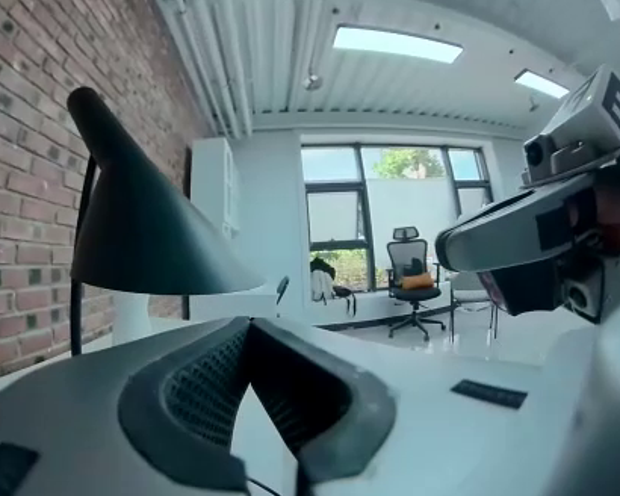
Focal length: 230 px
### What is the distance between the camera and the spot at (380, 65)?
About 213.5 cm.

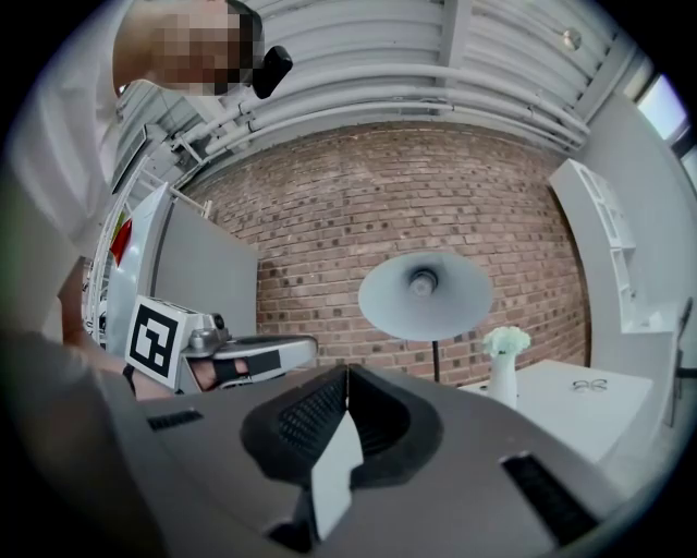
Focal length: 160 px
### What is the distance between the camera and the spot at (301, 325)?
About 77.5 cm.

